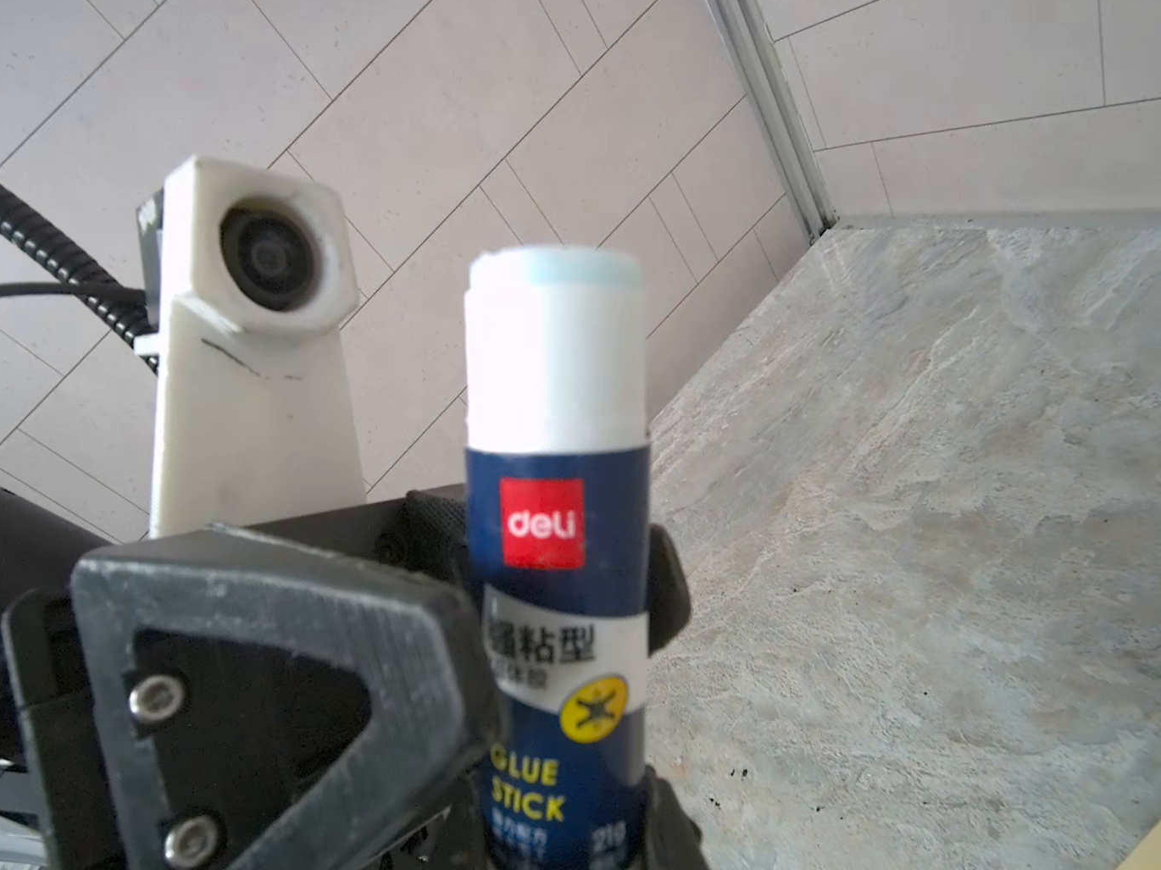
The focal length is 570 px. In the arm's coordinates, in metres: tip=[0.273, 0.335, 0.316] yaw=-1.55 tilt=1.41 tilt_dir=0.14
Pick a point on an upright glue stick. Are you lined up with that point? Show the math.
Upright glue stick: at (554, 558)
Where the gripper would land, going straight down: (562, 816)
Gap right in the image ≈ 0.031 m
Gap up in the image ≈ 0.002 m
Image right, in the arm's axes = (cos(yaw), sin(yaw)) = (cos(-1.55), sin(-1.55)) = (0.021, -1.000)
Image up, in the arm's axes = (-sin(yaw), cos(yaw)) = (1.000, 0.021)
Move = gap right · image right + gap up · image up = 0.031 · (0.021, -1.000) + 0.002 · (1.000, 0.021) = (0.003, -0.031) m
Goal = tip + move = (0.273, 0.335) + (0.003, -0.031) = (0.276, 0.304) m
Length of the move = √(0.003² + (-0.031)²) = 0.031 m
Lined up (within 0.02 m)? 0.031 ≥ 0.02, so no
